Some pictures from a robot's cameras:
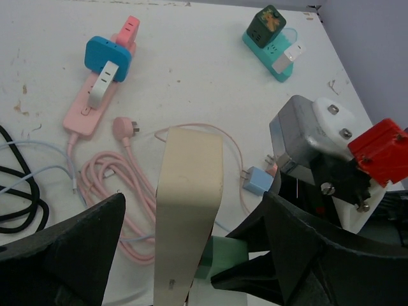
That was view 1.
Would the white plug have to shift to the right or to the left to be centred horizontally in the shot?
right
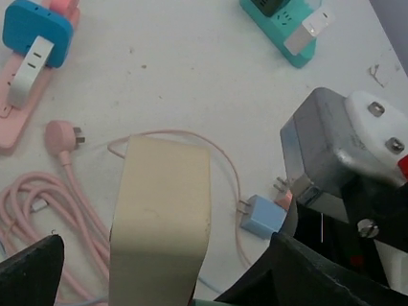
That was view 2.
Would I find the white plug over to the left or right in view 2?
left
